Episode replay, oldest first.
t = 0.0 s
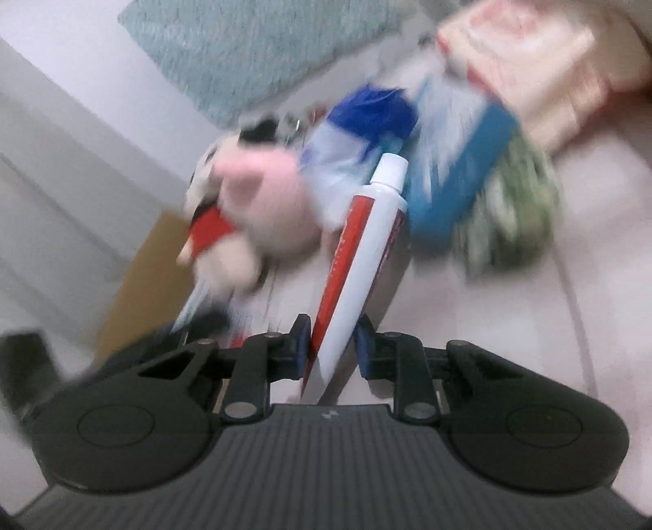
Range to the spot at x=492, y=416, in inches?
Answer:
Roughly 1.8 inches from the viewpoint.
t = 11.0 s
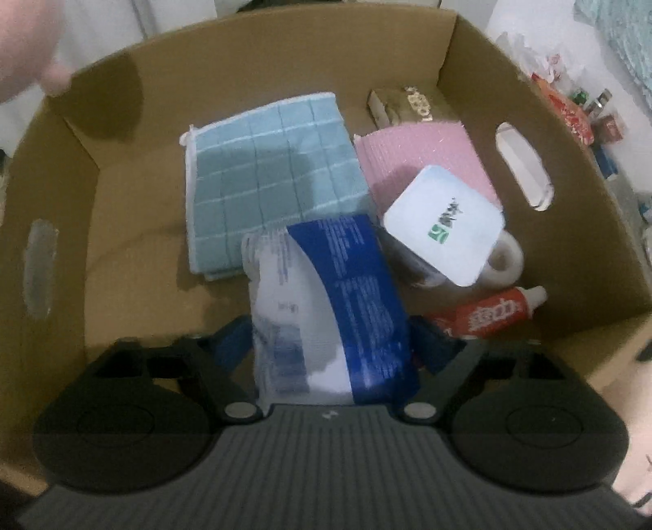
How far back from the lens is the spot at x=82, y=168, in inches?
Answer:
Its depth is about 8.1 inches.
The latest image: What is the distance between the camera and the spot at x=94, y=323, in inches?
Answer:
Around 7.5 inches.
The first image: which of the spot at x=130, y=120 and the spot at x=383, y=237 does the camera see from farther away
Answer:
The more distant is the spot at x=130, y=120.
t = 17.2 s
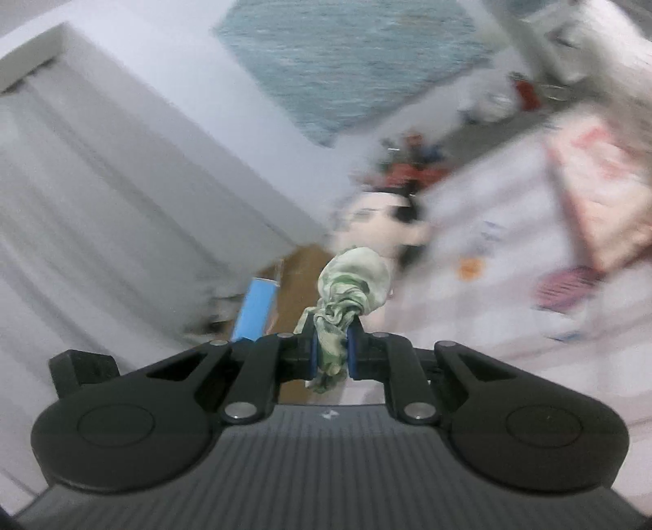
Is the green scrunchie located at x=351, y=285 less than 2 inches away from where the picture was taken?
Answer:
nope
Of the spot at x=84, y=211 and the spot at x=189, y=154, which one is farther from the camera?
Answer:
Farther: the spot at x=189, y=154
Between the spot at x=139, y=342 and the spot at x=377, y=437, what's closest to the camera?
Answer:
It looks like the spot at x=377, y=437 is nearer.
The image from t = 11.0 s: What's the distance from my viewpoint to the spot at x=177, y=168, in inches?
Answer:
Somewhere near 9.5 inches.
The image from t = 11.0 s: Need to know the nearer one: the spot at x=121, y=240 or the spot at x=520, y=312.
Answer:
That's the spot at x=520, y=312.
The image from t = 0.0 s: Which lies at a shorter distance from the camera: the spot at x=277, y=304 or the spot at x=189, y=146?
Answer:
The spot at x=277, y=304, it seems.
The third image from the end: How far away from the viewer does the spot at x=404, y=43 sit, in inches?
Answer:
It's roughly 50.7 inches from the lens.
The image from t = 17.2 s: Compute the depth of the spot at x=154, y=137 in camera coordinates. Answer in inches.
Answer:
58.8 inches.
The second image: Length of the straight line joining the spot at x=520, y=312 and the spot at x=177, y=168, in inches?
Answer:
Looks like 11.8 inches.
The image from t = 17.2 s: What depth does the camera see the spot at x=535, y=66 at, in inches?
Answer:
I'd estimate 42.9 inches.
